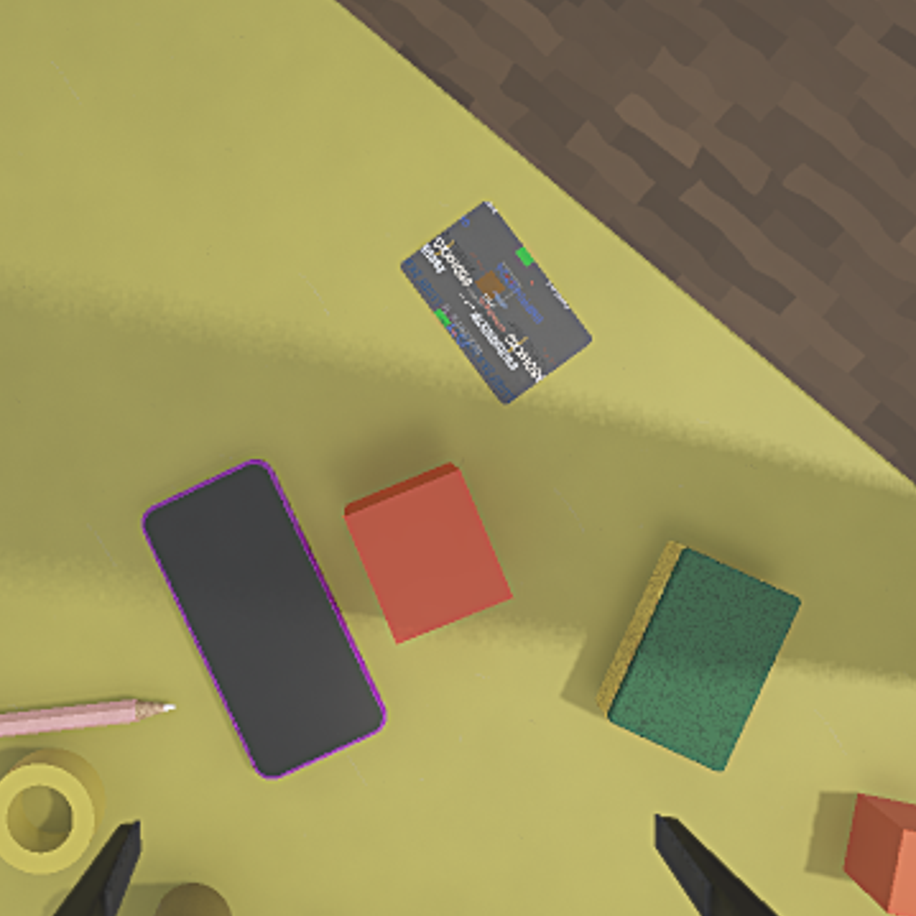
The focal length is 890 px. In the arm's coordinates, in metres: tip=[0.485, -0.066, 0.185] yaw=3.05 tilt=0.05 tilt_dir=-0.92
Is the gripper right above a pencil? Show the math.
Pencil: pixel (54, 720)
Spot straight below the gripper: (376, 569)
Offset right in the image ≈ -0.155 m
Offset up in the image ≈ -0.079 m
Image right, in the arm's axes = (cos(yaw), sin(yaw)) = (cos(3.05), sin(3.05)) = (-0.996, 0.091)
Image up, in the arm's axes = (-sin(yaw), cos(yaw)) = (-0.091, -0.996)
Move = offset right * image right + offset up * image up = -0.155 * (-0.996, 0.091) + (-0.079) * (-0.091, -0.996) = (0.162, 0.065) m
New position = tip + move = (0.485, -0.066) + (0.162, 0.065) = (0.647, -0.001) m
Length of the move = sqrt(0.162^2 + 0.065^2) = 0.175 m
Lined up (within 0.02 m)? 0.175 >= 0.02, so no
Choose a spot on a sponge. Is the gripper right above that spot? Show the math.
Sponge: pixel (695, 657)
Spot straight below the gripper: (376, 569)
Offset right in the image ≈ 0.143 m
Offset up in the image ≈ -0.044 m
Image right, in the arm's axes = (cos(yaw), sin(yaw)) = (cos(3.05), sin(3.05)) = (-0.996, 0.091)
Image up, in the arm's axes = (-sin(yaw), cos(yaw)) = (-0.091, -0.996)
Move = offset right * image right + offset up * image up = 0.143 * (-0.996, 0.091) + (-0.044) * (-0.091, -0.996) = (-0.138, 0.057) m
New position = tip + move = (0.485, -0.066) + (-0.138, 0.057) = (0.347, -0.009) m
Length of the move = sqrt((-0.138)^2 + 0.057^2) = 0.149 m
Lined up (within 0.02 m)? 0.149 >= 0.02, so no
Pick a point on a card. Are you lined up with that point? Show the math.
Card: pixel (496, 302)
Spot straight below the gripper: (376, 569)
Offset right in the image ≈ 0.060 m
Offset up in the image ≈ 0.120 m
Image right, in the arm's axes = (cos(yaw), sin(yaw)) = (cos(3.05), sin(3.05)) = (-0.996, 0.091)
Image up, in the arm's axes = (-sin(yaw), cos(yaw)) = (-0.091, -0.996)
Move = offset right * image right + offset up * image up = 0.060 * (-0.996, 0.091) + 0.120 * (-0.091, -0.996) = (-0.071, -0.114) m
New position = tip + move = (0.485, -0.066) + (-0.071, -0.114) = (0.414, -0.180) m
Length of the move = sqrt((-0.071)^2 + (-0.114)^2) = 0.134 m
Lined up (within 0.02 m)? 0.134 >= 0.02, so no
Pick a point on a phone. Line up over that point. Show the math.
Phone: pixel (264, 618)
Spot straight below the gripper: (376, 569)
Offset right in the image ≈ -0.053 m
Offset up in the image ≈ -0.030 m
Image right, in the arm's axes = (cos(yaw), sin(yaw)) = (cos(3.05), sin(3.05)) = (-0.996, 0.091)
Image up, in the arm's axes = (-sin(yaw), cos(yaw)) = (-0.091, -0.996)
Move = offset right * image right + offset up * image up = -0.053 * (-0.996, 0.091) + (-0.030) * (-0.091, -0.996) = (0.056, 0.025) m
New position = tip + move = (0.485, -0.066) + (0.056, 0.025) = (0.541, -0.041) m
Length of the move = sqrt(0.056^2 + 0.025^2) = 0.061 m
Already lined up (within 0.02 m)? 0.061 >= 0.02, so no
